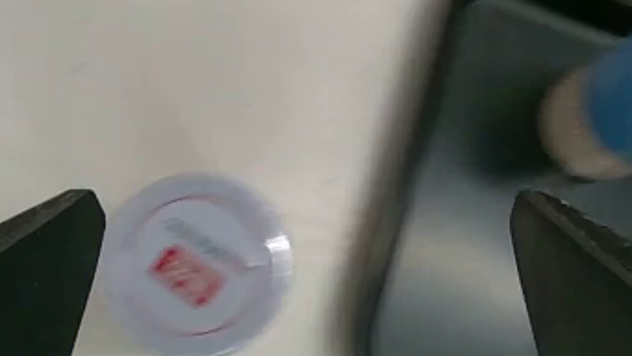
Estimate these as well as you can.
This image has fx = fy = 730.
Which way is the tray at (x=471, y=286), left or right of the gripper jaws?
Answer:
right
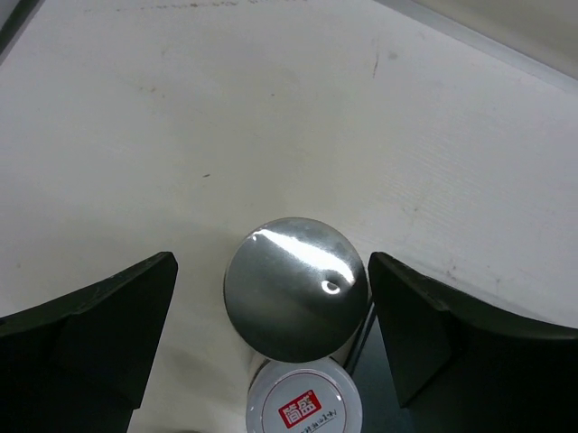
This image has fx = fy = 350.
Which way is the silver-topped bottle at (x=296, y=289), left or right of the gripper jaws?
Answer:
right
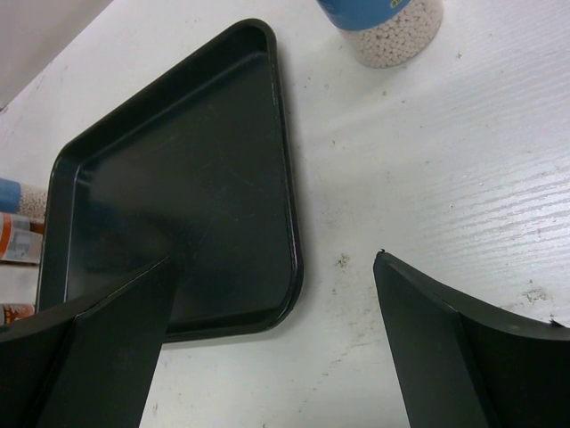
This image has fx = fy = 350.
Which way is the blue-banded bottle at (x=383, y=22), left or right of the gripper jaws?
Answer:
right
